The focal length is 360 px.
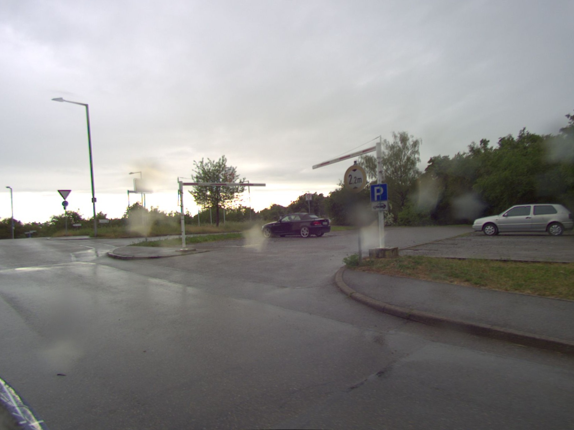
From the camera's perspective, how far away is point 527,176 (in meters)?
23.5

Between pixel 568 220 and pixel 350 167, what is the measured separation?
12.7 m

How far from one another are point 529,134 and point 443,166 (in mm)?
10639

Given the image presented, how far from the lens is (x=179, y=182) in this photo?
12423 millimetres

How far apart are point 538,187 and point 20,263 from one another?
28979 millimetres

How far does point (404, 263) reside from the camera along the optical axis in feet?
23.8

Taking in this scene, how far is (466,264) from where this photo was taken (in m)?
7.00

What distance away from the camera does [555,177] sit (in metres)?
27.0

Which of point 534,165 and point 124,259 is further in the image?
point 534,165

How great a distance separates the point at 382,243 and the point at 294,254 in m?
4.22

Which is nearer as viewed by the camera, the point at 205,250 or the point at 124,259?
the point at 124,259

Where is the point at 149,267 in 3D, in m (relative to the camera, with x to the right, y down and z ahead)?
(-3.89, 1.45, 10.15)

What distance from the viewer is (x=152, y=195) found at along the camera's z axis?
1709 cm

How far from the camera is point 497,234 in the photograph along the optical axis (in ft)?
54.4

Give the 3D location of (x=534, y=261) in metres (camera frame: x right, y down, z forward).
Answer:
(4.65, 0.84, 6.68)

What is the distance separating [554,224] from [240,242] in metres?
13.9

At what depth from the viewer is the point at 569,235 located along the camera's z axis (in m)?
14.3

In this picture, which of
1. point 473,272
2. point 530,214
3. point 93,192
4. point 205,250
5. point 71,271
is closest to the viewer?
point 473,272

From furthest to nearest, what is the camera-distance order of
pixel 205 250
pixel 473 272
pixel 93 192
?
pixel 93 192 → pixel 205 250 → pixel 473 272

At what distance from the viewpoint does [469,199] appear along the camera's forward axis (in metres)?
35.6

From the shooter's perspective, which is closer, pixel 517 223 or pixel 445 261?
pixel 445 261

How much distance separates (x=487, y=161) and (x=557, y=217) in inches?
676

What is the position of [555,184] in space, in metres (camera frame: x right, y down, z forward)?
(17.77, -2.00, 23.50)
